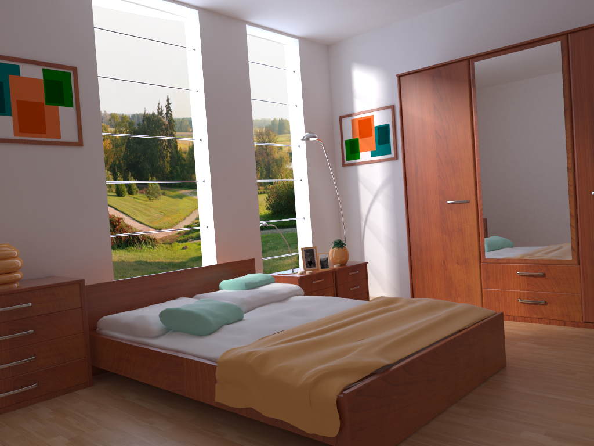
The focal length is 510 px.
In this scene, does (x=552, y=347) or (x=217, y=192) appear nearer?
(x=552, y=347)

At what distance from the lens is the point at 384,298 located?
3.10 meters

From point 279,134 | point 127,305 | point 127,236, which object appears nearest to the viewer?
point 127,305

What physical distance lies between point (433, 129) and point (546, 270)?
4.48ft

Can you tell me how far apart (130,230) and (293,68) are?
2.59 meters

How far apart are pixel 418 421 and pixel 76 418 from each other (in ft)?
5.29

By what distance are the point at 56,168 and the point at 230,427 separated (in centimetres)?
201

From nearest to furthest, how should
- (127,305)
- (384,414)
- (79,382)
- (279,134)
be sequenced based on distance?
(384,414) < (79,382) < (127,305) < (279,134)

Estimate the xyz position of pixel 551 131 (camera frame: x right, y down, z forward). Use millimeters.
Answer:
(1743, -625, 3517)

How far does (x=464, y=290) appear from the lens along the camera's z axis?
4.02m

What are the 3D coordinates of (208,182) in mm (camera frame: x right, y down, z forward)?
(-717, -327, 4172)

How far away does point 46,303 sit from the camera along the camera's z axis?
9.15 ft

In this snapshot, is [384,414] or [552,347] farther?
[552,347]

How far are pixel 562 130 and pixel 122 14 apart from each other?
480cm

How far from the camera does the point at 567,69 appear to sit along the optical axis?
3435mm

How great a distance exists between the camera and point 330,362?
205cm

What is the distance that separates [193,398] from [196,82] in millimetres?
2682

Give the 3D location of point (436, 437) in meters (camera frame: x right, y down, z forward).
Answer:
(0.55, 0.85, 2.03)

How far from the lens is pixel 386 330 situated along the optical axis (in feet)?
8.14

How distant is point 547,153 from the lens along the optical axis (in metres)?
3.55

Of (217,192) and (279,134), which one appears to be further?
(279,134)

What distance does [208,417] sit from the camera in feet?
7.82

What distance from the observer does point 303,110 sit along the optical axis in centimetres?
502
